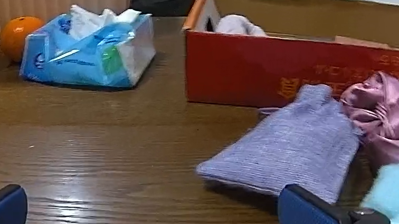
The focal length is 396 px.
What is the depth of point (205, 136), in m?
0.323
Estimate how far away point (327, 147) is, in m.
0.235
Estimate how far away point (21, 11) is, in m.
0.517
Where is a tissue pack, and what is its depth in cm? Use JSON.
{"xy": [92, 51], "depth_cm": 40.3}
